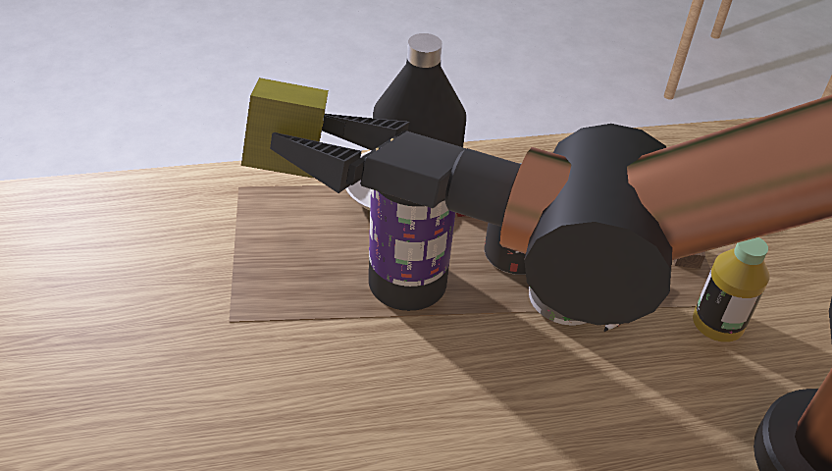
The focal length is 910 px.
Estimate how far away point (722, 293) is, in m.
0.94
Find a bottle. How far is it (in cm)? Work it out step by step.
Position in the image: (732, 291)
Opposite edges: (709, 276), (760, 299)
Apparent size = √((760 − 709)² + (299 − 276)²) = 56 px
Actual size ≈ 5.5 cm
Distance from the camera = focal length × actual size / apparent size = 910 × 5.5 / 56 = 89.4 cm
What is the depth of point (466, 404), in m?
0.91
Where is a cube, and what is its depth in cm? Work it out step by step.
Position in the image: (283, 119)
Opposite edges: (248, 121), (320, 134)
Apparent size = √((320 − 248)² + (134 − 121)²) = 73 px
Actual size ≈ 5.8 cm
Distance from the camera = focal length × actual size / apparent size = 910 × 5.8 / 73 = 72.3 cm
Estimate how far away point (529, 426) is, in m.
0.90
